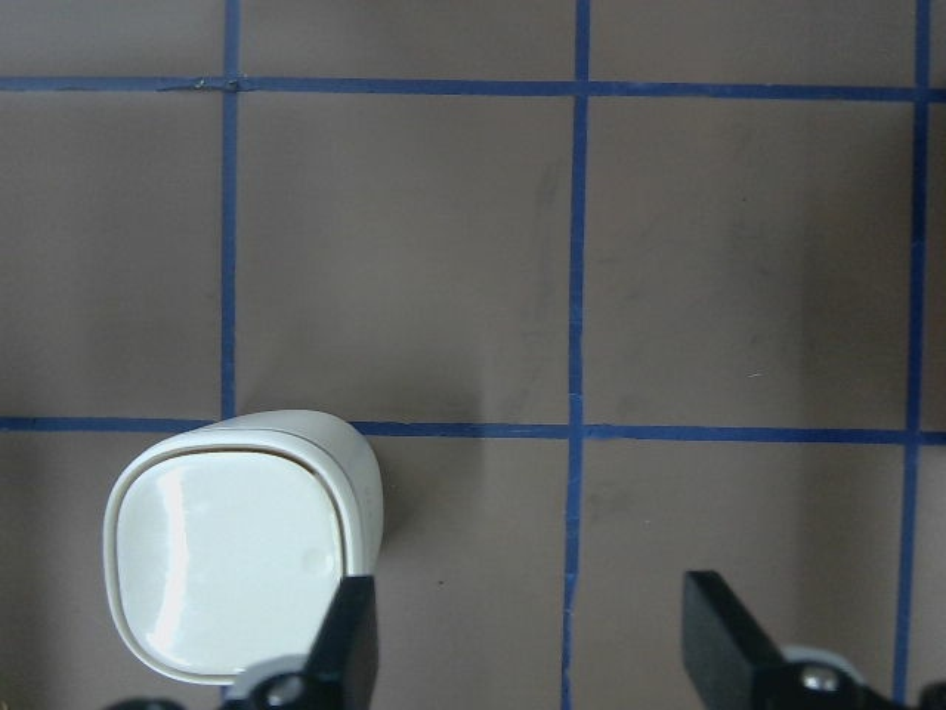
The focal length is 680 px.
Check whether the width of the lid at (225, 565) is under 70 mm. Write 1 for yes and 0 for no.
0
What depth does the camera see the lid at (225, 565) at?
34.9 cm
